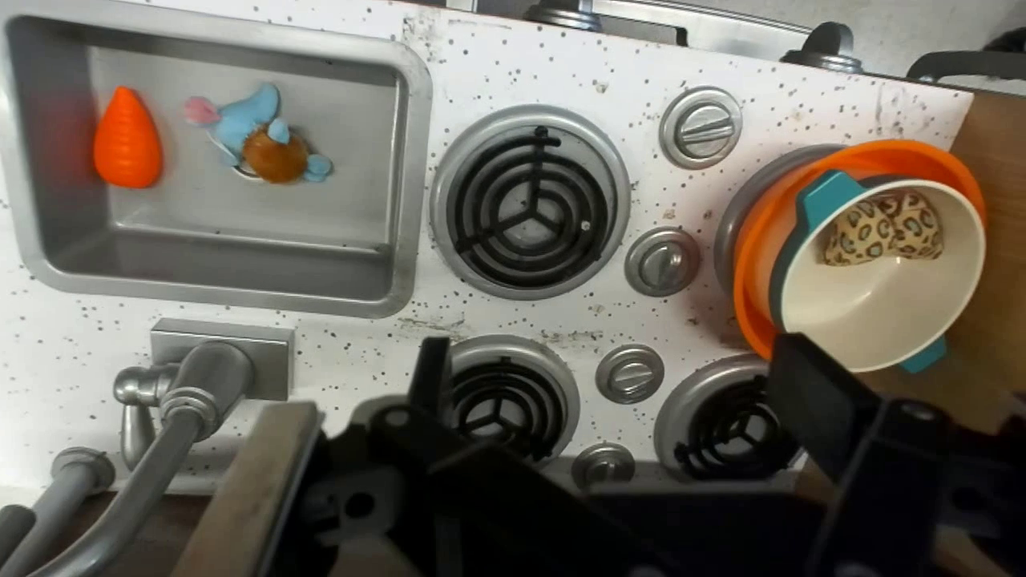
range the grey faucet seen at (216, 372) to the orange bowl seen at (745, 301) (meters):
0.356
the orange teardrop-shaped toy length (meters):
0.074
